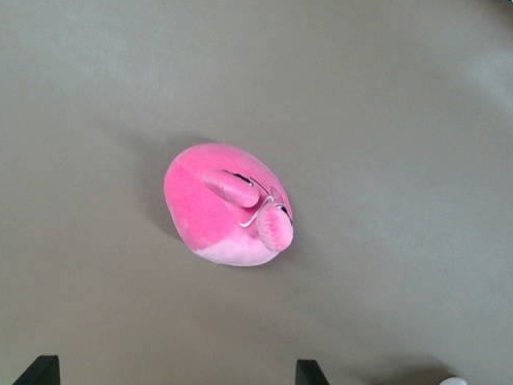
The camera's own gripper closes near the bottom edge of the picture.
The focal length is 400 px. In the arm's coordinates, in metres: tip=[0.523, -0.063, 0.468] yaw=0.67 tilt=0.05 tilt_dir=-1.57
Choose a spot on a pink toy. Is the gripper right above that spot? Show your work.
Pink toy: at (228, 204)
Spot straight below the gripper: (203, 249)
Gap right in the image ≈ 0.031 m
Gap up in the image ≈ 0.057 m
Image right, in the arm's axes = (cos(yaw), sin(yaw)) = (cos(0.67), sin(0.67)) = (0.784, 0.621)
Image up, in the arm's axes = (-sin(yaw), cos(yaw)) = (-0.621, 0.784)
Move = gap right · image right + gap up · image up = 0.031 · (0.784, 0.621) + 0.057 · (-0.621, 0.784) = (-0.011, 0.064) m
Target = tip + move = (0.523, -0.063) + (-0.011, 0.064) = (0.512, 0.001) m
Distance to move = √((-0.011)² + 0.064²) = 0.065 m
Lined up (within 0.02 m)? 0.065 ≥ 0.02, so no
